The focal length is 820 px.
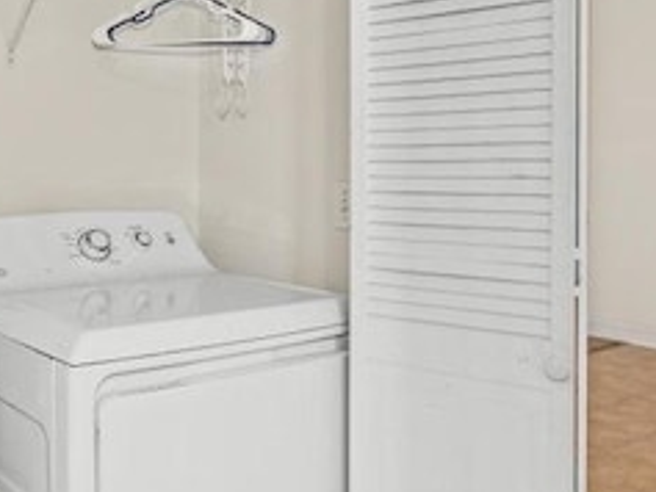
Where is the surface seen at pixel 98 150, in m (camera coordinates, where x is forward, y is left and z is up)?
(2.08, 0.61, 0.25)

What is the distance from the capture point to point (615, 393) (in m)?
4.41

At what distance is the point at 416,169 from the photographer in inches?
58.3

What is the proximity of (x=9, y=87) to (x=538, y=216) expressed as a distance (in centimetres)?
127

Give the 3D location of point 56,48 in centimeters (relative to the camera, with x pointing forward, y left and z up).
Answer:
(197, 69, 50)

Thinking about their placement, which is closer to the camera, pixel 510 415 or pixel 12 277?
pixel 510 415

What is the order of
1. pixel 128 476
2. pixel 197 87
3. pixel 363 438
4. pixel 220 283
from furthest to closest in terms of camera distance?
pixel 197 87
pixel 220 283
pixel 363 438
pixel 128 476

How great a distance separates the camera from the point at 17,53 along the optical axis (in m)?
1.90

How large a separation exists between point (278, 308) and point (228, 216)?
2.34ft

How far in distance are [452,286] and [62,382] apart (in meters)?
0.67

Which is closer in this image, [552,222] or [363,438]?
[552,222]

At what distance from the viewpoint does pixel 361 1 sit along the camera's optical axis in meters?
1.52

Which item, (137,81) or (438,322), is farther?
(137,81)

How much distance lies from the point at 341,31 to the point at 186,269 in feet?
2.27

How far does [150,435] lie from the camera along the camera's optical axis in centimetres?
133

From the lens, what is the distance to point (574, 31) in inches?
50.7

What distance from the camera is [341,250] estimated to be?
1910 millimetres

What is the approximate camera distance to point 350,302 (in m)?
1.59

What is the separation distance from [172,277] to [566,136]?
101 centimetres

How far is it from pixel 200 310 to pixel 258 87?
793 mm

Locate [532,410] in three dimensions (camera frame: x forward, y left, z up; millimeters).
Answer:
(1403, -311, -257)

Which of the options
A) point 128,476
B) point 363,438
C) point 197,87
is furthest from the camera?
point 197,87

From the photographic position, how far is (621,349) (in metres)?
5.36
